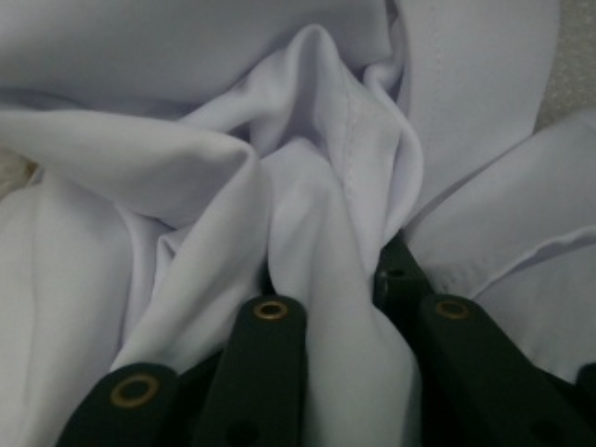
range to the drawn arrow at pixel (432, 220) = no drawn arrow visible
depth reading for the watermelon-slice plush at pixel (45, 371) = no watermelon-slice plush visible
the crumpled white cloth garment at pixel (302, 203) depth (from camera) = 8.7cm
